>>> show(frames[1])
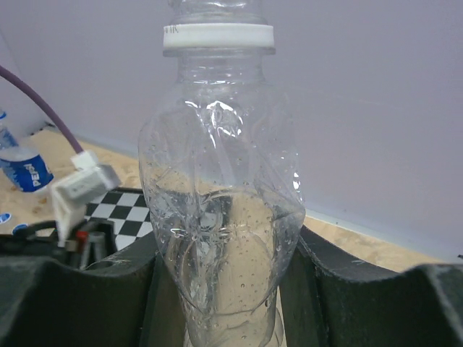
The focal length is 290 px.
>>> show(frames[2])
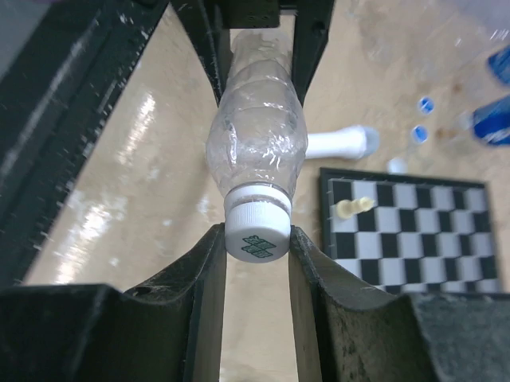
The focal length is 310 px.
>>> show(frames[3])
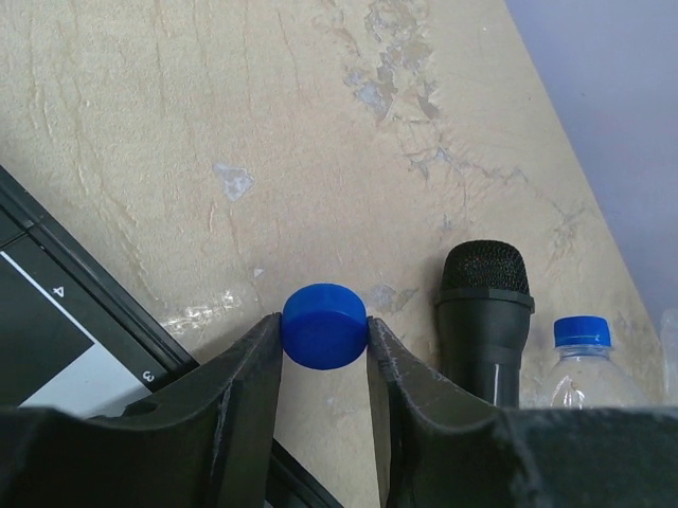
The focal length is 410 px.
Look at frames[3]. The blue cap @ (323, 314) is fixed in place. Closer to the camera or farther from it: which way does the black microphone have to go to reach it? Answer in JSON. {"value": "closer"}
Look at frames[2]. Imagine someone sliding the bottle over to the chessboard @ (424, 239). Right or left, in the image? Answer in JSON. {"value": "right"}
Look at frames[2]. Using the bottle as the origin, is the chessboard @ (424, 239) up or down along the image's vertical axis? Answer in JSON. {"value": "down"}
